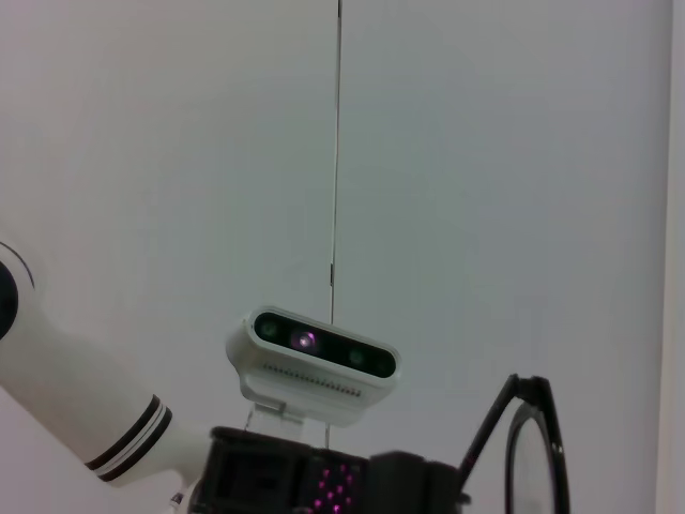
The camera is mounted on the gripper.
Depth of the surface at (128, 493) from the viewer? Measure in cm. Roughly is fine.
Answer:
Maybe 72 centimeters.
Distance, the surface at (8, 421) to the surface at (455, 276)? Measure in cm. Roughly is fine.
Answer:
Estimated: 51 centimeters.
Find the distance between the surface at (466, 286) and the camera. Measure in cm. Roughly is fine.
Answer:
Maybe 73 centimeters.
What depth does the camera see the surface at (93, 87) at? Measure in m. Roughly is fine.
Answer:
That's 0.70 meters.
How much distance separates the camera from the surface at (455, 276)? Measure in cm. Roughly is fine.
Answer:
Around 73 centimeters.
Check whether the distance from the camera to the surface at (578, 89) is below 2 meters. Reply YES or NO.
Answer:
YES
